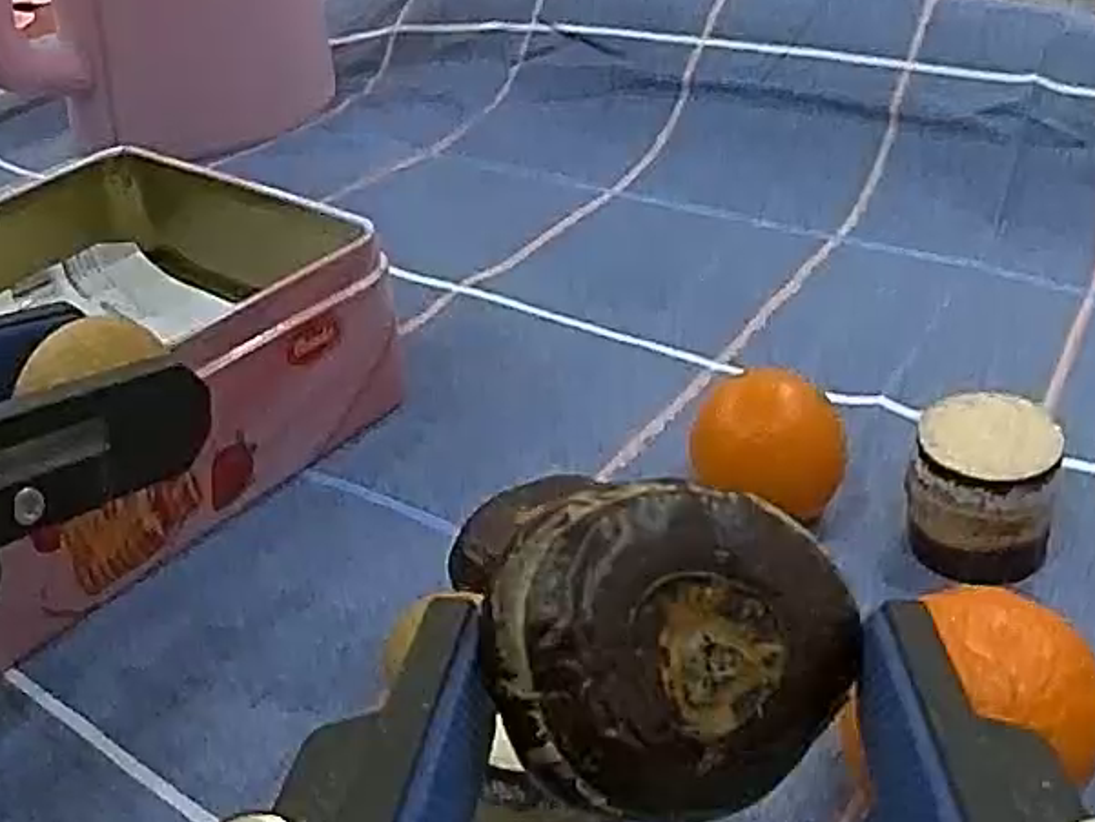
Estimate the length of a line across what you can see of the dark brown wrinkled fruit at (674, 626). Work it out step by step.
True size ≈ 3.5 cm
Endpoints: (640, 818), (699, 488)
Size in the image = √((699 - 640)² + (818 - 488)²) = 335 px
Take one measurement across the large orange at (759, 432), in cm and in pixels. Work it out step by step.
True size ≈ 3.5 cm
Endpoints: (699, 410), (844, 465)
Size in the image = √((844 - 699)² + (465 - 410)²) = 155 px
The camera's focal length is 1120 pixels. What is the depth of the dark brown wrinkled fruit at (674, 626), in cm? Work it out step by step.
Distance = focal length × true size / size in the image = 1120 × 3.5 / 335 = 11.7 cm
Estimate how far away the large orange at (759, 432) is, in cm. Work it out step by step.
Distance = focal length × true size / size in the image = 1120 × 3.5 / 155 = 25.3 cm
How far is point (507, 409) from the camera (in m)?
0.296
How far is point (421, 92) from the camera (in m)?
0.517
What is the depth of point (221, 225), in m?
0.337
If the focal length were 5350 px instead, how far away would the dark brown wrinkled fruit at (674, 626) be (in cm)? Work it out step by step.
Distance = focal length × true size / size in the image = 5350 × 3.5 / 335 = 55.9 cm
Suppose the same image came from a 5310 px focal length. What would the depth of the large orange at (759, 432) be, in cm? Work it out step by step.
Distance = focal length × true size / size in the image = 5310 × 3.5 / 155 = 119.9 cm
